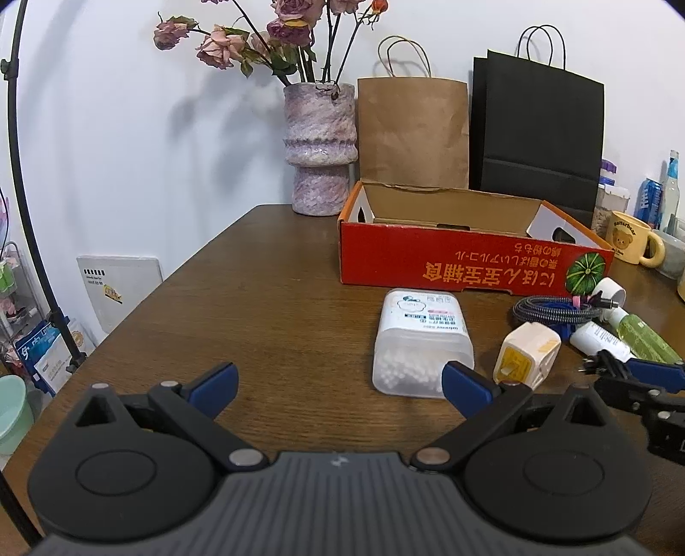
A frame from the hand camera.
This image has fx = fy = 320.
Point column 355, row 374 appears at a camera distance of 23 centimetres.
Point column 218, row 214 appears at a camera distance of 71 centimetres.
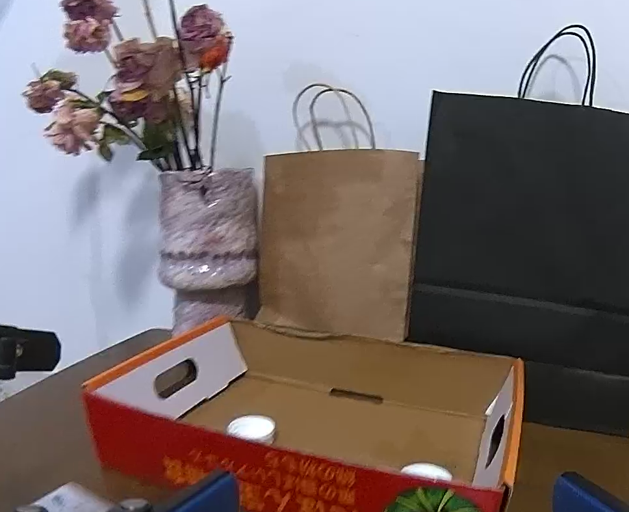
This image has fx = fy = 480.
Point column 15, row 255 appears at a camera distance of 96 centimetres.
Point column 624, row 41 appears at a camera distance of 45 centimetres.
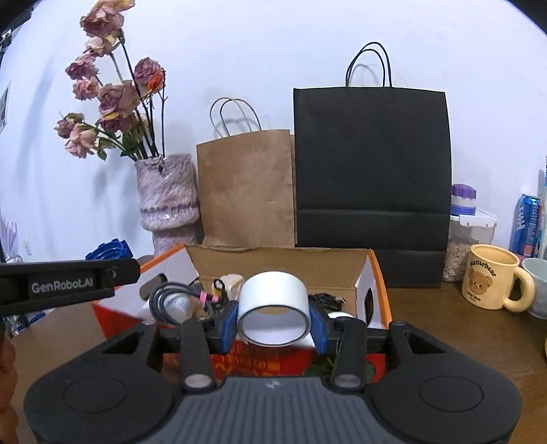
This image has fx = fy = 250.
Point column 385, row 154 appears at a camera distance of 34 centimetres.
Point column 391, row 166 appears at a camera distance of 34 centimetres.
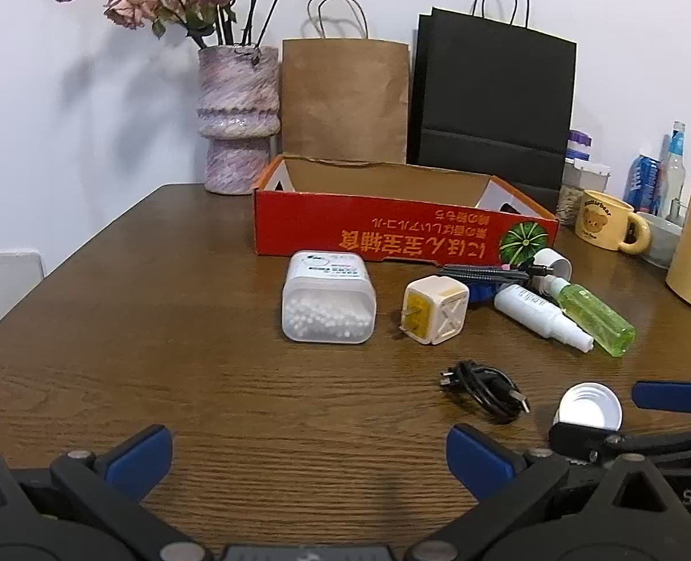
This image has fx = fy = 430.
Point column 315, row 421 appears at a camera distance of 23 centimetres.
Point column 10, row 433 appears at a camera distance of 19 centimetres.
